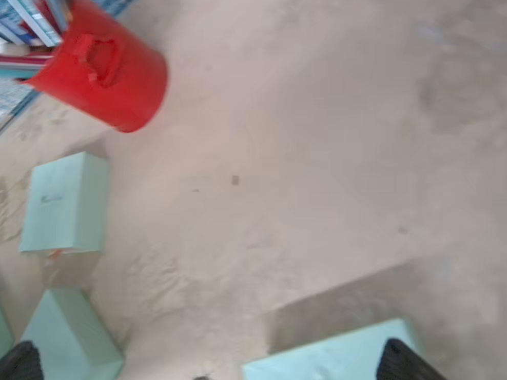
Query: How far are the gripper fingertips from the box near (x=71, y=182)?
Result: approximately 30.4 cm
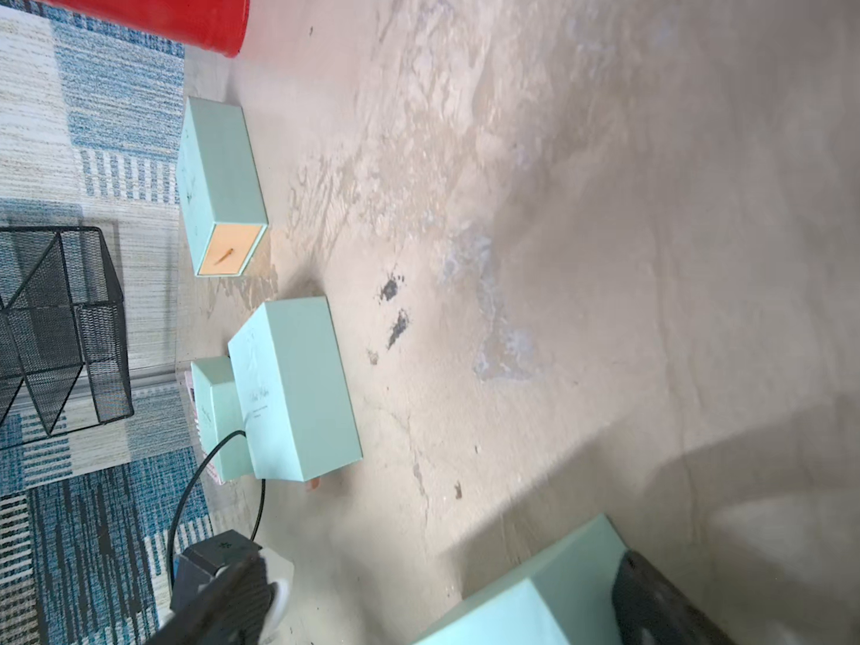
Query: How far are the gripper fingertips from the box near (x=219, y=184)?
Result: approximately 28.7 cm
